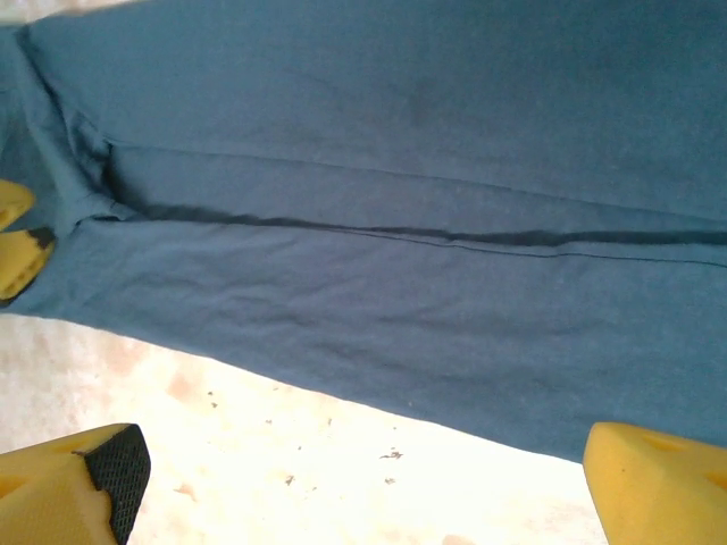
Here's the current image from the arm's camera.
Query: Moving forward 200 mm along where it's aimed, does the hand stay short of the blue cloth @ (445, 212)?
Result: no
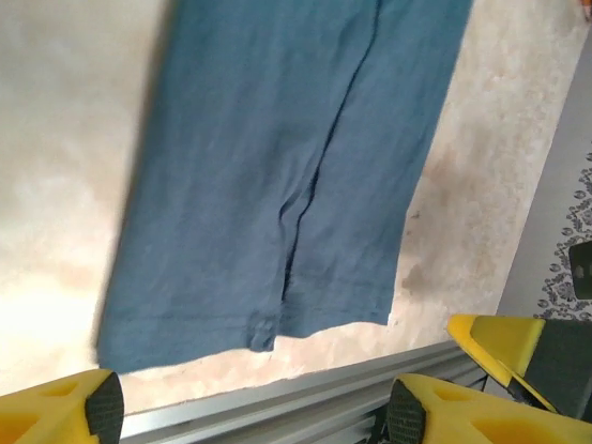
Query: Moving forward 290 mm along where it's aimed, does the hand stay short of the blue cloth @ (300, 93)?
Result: no
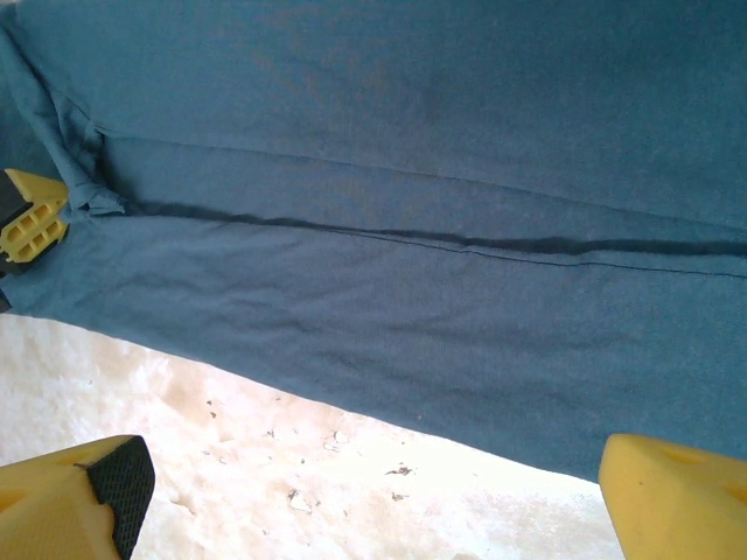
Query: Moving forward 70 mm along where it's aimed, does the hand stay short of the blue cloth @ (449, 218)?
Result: yes
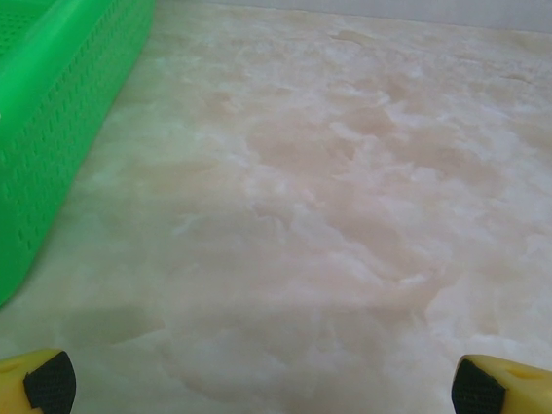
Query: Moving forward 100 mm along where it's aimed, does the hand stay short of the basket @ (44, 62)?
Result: no
